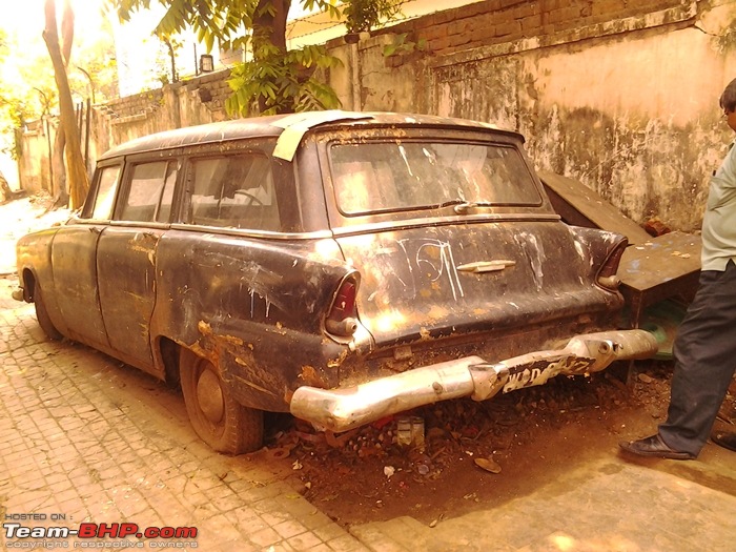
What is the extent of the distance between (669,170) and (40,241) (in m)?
5.39

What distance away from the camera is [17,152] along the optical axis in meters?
24.1

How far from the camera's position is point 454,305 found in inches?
111

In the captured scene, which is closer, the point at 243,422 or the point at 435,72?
the point at 243,422

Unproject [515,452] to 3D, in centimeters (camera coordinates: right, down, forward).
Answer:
(80, 96, 317)

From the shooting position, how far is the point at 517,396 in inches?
142

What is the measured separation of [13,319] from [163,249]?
14.0 ft

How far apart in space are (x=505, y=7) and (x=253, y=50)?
290cm

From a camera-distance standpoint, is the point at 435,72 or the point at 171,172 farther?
the point at 435,72

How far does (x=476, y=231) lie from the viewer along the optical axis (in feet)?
10.2

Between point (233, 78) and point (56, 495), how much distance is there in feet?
19.4

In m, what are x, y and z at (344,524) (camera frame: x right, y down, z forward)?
(-0.11, 1.12, 2.64)

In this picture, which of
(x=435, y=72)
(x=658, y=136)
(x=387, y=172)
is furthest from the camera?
(x=435, y=72)

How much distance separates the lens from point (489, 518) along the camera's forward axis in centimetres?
260

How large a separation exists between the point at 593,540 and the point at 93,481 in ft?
8.26

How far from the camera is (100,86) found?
2619 centimetres

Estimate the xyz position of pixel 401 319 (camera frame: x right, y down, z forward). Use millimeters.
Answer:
(150, 196, 2654)

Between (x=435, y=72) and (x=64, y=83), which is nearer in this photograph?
(x=435, y=72)

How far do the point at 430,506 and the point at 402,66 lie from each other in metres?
5.80

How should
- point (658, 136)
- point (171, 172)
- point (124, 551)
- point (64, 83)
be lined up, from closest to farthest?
point (124, 551) < point (171, 172) < point (658, 136) < point (64, 83)

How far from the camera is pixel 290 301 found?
2604mm

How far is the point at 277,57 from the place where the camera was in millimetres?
6734

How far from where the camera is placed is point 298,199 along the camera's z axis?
2.79 meters
